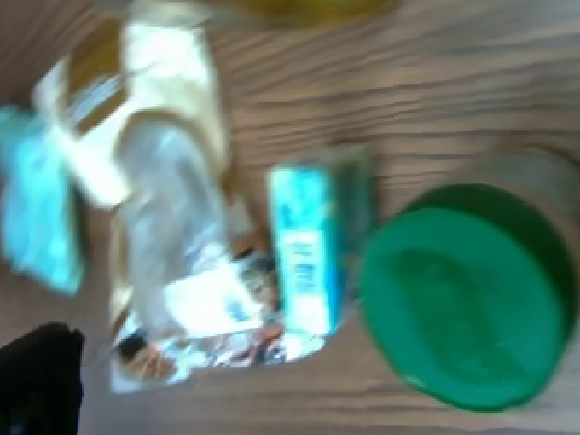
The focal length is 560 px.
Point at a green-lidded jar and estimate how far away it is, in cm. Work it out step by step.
Location: (478, 260)
Endpoints: (378, 233), (578, 304)
Apparent size = sqrt((578 - 378)**2 + (304 - 233)**2) = 212 px
Actual size ~ 6.0 cm
Depth = focal length * actual size / apparent size = 560 * 6.0 / 212 = 15.8 cm
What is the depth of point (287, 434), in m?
0.346
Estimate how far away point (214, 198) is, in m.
0.301
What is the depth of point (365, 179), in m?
0.263
